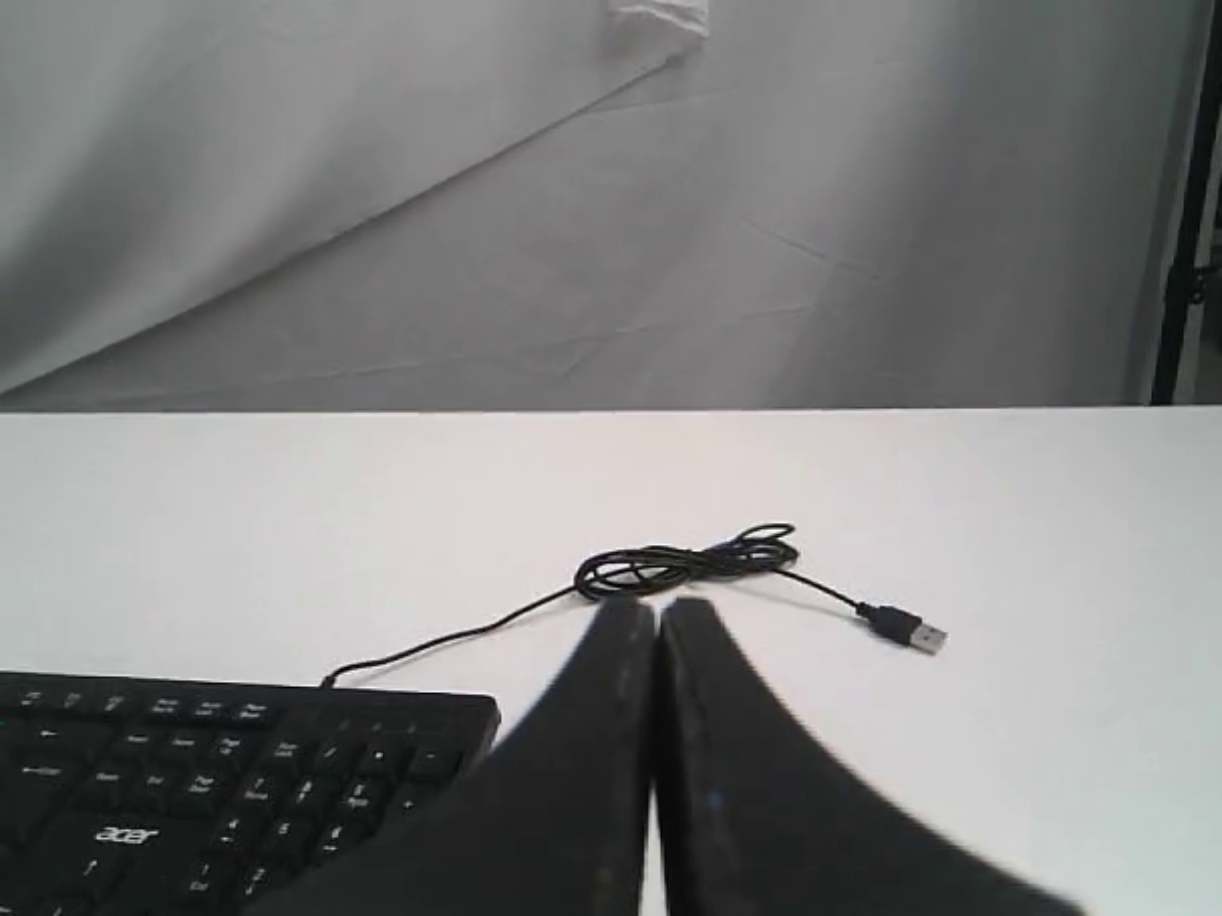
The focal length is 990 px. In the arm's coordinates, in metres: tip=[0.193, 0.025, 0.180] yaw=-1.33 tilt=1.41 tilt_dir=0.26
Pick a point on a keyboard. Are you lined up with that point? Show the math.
Keyboard: at (164, 804)
Going straight down, the gripper lands: below the image
Error right in the image ≈ -0.180 m
Error up in the image ≈ 0.156 m
Image right, in the arm's axes = (cos(yaw), sin(yaw)) = (cos(-1.33), sin(-1.33)) = (0.238, -0.971)
Image up, in the arm's axes = (-sin(yaw), cos(yaw)) = (0.971, 0.238)
Move = error right * image right + error up * image up = -0.180 * (0.238, -0.971) + 0.156 * (0.971, 0.238) = (0.109, 0.212) m
New position = tip + move = (0.193, 0.025) + (0.109, 0.212) = (0.302, 0.237) m
Distance to move = sqrt(0.109^2 + 0.212^2) = 0.238 m
Lined up (within 0.02 m)? 0.238 >= 0.02, so no
